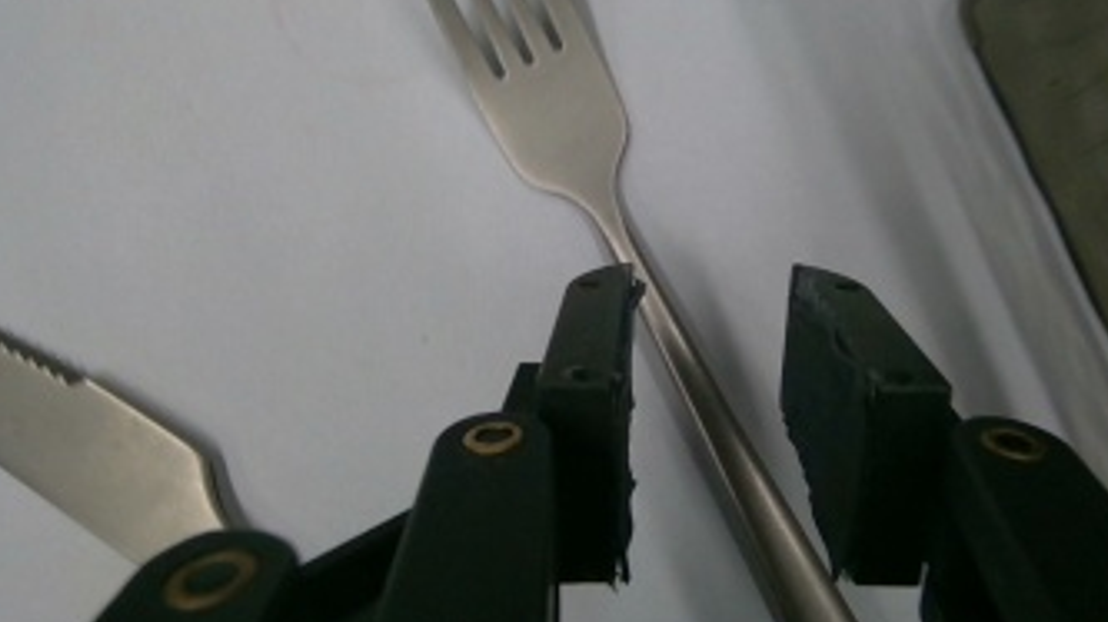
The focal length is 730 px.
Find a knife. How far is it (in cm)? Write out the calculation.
Location: (91, 454)
Opposite edges: (31, 484), (101, 387)
Apparent size = sqrt((101 - 31)**2 + (484 - 387)**2) = 120 px
Real size ~ 2.0 cm
Distance = focal length * real size / apparent size = 730 * 2.0 / 120 = 12.2 cm
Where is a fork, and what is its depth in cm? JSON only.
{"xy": [534, 61], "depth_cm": 13.1}
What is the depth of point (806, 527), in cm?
12.3
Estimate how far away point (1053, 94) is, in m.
0.116
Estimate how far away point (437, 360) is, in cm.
12.6
